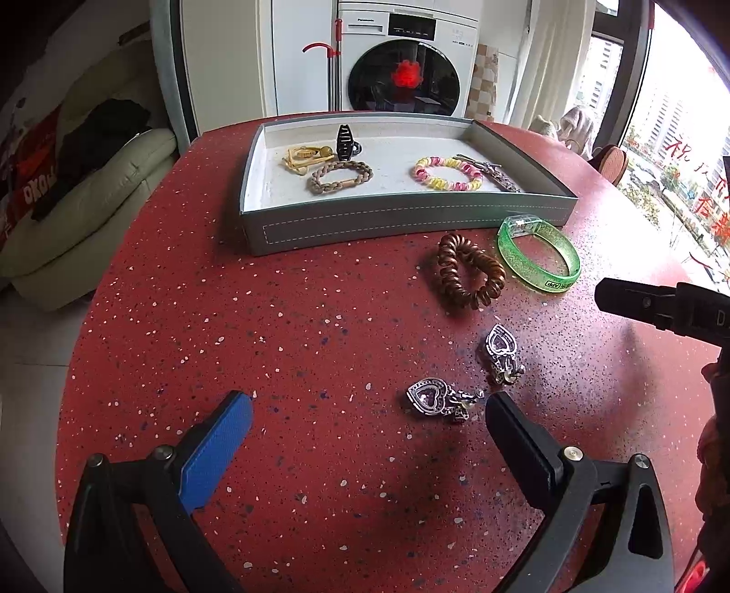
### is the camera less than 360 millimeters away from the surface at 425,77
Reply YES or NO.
NO

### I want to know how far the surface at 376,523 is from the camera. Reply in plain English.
94 millimeters or so.

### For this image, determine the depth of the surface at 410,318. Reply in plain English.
154 millimeters or so.

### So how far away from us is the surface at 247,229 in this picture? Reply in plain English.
Estimated at 158 millimeters.

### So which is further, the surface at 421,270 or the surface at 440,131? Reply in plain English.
The surface at 440,131 lies farther out.

